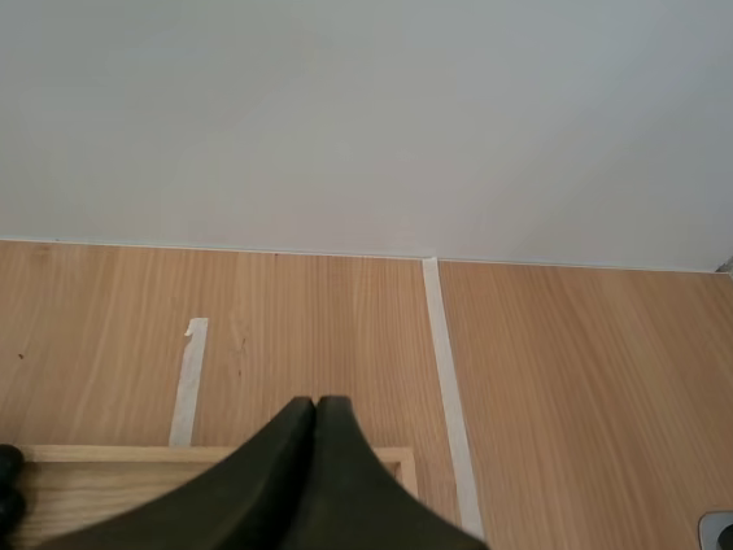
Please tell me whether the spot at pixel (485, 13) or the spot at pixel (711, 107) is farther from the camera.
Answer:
spot at pixel (711, 107)
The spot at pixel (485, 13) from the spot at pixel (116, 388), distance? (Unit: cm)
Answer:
28.8
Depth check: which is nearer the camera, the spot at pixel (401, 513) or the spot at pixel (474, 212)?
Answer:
spot at pixel (401, 513)
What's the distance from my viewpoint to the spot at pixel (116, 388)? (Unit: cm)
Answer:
30.0
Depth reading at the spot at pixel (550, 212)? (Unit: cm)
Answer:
35.5
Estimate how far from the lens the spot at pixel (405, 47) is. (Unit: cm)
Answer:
25.1
